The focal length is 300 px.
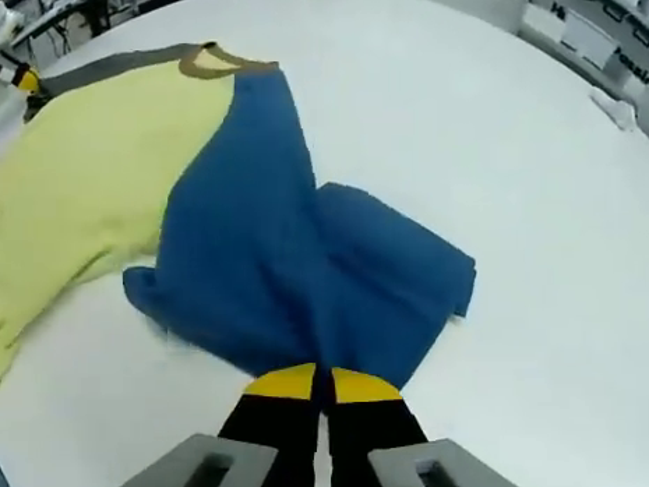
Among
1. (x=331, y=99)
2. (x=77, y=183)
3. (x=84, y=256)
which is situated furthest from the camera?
(x=331, y=99)

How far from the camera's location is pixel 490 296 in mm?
147

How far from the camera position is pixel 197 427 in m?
0.104

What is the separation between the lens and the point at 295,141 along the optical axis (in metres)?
0.190

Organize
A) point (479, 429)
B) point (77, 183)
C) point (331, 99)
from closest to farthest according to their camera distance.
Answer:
1. point (479, 429)
2. point (77, 183)
3. point (331, 99)

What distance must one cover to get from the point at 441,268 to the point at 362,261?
0.042 m

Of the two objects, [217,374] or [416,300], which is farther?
[416,300]

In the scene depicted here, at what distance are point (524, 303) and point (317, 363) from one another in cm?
12.6

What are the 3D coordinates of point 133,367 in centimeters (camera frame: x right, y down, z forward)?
(-9.3, 6.2, 11.4)

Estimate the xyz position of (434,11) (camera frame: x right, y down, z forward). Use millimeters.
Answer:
(278, -568, 527)

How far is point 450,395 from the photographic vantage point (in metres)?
0.119

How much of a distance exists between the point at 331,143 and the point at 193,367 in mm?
168

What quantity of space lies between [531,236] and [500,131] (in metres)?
0.125

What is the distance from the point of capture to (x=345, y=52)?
0.298m

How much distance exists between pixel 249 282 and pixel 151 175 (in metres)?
0.111

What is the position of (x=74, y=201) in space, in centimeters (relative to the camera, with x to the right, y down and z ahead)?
(-18.3, -2.9, 15.8)

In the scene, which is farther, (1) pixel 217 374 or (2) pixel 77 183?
(2) pixel 77 183

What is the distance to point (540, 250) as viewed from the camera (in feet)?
0.547

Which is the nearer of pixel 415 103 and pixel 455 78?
pixel 415 103

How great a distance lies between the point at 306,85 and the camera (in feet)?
0.804

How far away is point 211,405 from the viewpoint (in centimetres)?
11.1

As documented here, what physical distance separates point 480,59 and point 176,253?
19.27 inches

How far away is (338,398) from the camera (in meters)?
0.086
